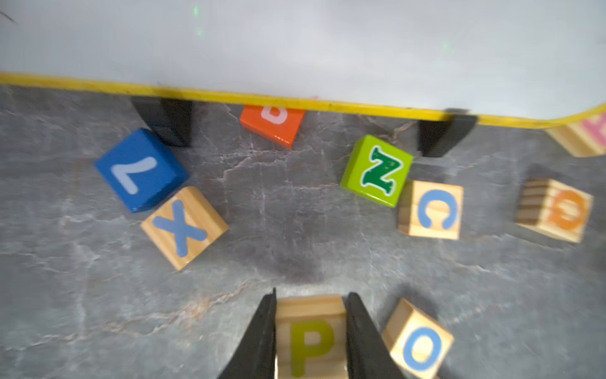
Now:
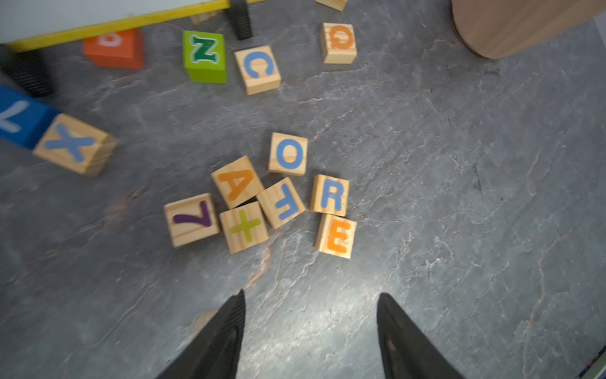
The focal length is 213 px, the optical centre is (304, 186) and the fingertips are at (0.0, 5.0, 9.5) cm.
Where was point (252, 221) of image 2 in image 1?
out of view
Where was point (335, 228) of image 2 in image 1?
out of view
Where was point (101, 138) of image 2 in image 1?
[214, 235]
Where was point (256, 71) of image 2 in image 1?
[431, 218]
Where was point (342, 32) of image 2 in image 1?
[573, 203]
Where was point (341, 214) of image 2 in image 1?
out of view
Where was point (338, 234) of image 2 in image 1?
out of view
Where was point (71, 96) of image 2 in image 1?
[203, 153]
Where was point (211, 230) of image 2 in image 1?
out of view
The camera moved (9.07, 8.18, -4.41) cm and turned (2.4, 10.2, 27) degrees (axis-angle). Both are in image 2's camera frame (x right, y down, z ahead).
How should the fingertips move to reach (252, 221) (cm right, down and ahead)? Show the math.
Match in image 1: out of view, so can't triangulate
Depth by eye ≈ 16.2 cm
Right of the camera ≈ -3.9 cm
Down from the camera ≈ 2.4 cm
From the fingertips = (right, down, depth) - fingertips = (-3.9, 2.4, 16.2) - (0.0, 5.0, 9.5) = (-3.9, -2.6, 6.7) cm
Between the fingers? no
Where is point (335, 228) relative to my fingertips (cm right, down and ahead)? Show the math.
Match in image 1: out of view, so can't triangulate
Depth by eye ≈ 17.8 cm
Right of the camera ≈ 2.6 cm
Down from the camera ≈ 3.3 cm
From the fingertips = (right, down, depth) - fingertips = (2.6, 3.3, 17.8) - (0.0, 5.0, 9.5) = (2.6, -1.7, 8.3) cm
Between the fingers? no
